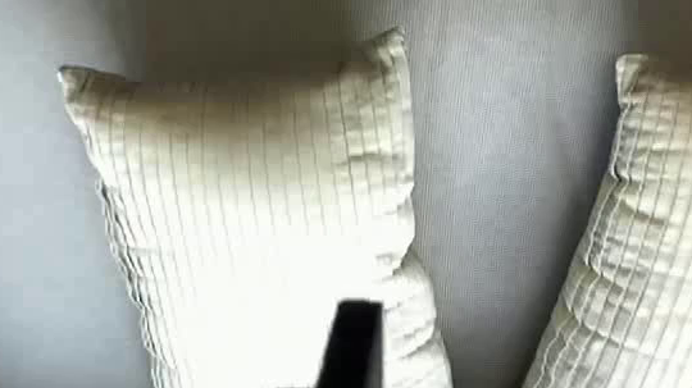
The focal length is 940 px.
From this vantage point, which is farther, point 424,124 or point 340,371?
point 424,124

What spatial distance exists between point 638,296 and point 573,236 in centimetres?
10.4

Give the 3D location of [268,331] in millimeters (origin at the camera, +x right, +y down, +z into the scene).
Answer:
(-61, 110, 752)

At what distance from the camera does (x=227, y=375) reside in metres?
0.777

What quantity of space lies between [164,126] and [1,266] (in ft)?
0.891

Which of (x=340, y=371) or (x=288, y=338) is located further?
(x=288, y=338)

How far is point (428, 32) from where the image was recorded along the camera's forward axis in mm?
824

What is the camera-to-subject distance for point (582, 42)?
2.668ft

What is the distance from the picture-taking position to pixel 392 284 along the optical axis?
759 millimetres

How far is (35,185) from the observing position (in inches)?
34.44

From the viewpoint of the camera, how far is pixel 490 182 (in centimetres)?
84.5

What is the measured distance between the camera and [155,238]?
0.728 metres

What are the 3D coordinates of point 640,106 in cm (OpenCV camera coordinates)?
(24.1, -7.2, 75.8)

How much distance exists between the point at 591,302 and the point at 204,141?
350 millimetres

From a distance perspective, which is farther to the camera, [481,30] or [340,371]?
[481,30]

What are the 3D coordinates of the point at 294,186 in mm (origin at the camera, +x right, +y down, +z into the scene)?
(-38, -5, 722)

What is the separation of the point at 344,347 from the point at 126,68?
74.4 centimetres

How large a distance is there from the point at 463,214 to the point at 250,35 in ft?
0.802

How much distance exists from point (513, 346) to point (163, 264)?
1.118 feet

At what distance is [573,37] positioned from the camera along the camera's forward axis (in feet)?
2.667

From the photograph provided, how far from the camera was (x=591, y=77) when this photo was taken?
32.24 inches
